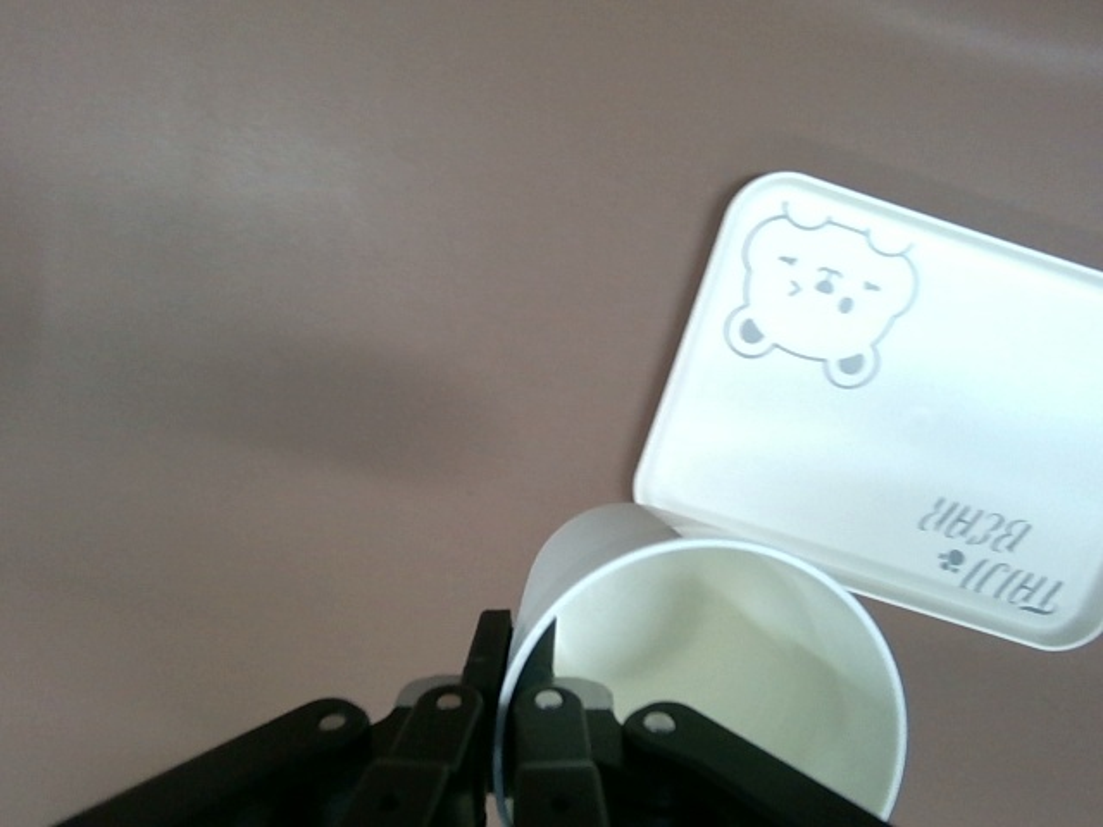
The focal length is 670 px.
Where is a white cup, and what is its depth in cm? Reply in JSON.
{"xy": [717, 624], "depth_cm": 19.5}
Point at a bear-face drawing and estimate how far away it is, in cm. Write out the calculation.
Position in the image: (824, 293)
Endpoints: (747, 274), (891, 321)
Size in the image = sqrt((891 - 747)**2 + (321 - 274)**2) = 151 px
True size ~ 8.9 cm
Distance from the camera = focal length * true size / size in the image = 670 * 8.9 / 151 = 39.5 cm
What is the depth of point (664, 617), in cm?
20.1
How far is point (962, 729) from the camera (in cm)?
43.9
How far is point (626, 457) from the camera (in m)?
0.411
